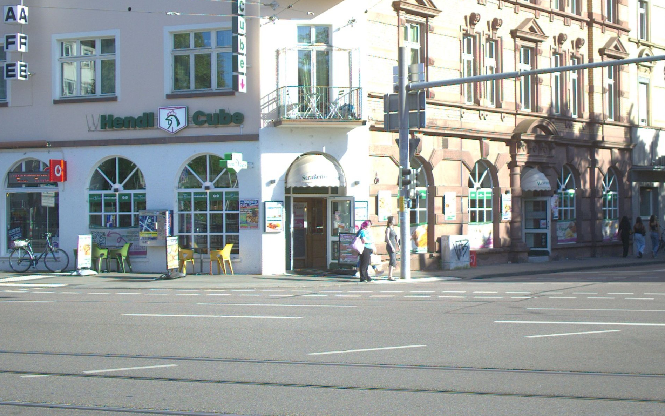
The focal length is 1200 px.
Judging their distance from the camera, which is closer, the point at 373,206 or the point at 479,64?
the point at 373,206

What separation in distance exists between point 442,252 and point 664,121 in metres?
17.6

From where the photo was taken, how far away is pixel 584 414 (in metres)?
8.67

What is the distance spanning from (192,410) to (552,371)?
3737 mm

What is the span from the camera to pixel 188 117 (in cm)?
3443

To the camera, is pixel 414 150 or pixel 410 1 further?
pixel 410 1

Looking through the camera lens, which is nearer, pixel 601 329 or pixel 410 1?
pixel 601 329

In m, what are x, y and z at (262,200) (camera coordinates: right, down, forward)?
(-1.97, -0.22, 33.73)

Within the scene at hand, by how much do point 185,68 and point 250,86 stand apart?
282 cm

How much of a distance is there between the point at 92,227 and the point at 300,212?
6502 millimetres

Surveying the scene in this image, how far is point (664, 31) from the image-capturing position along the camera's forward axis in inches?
1979

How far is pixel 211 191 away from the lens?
113ft

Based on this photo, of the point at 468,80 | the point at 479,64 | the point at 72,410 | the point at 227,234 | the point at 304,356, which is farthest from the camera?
the point at 479,64

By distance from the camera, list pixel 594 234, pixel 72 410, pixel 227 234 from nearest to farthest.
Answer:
pixel 72 410, pixel 227 234, pixel 594 234

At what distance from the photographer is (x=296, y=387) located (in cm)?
1018

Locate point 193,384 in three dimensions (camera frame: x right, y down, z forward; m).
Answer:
(-1.19, 1.50, 10.29)

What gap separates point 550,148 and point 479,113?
14.5 ft

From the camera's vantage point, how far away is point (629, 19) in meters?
47.7

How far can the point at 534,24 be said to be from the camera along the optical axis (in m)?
41.8

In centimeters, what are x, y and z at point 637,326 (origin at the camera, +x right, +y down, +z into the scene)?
(394, 152, 1553)

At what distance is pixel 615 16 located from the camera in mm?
46571

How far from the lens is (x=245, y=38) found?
3304cm

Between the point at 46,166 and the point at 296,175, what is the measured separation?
1015 cm
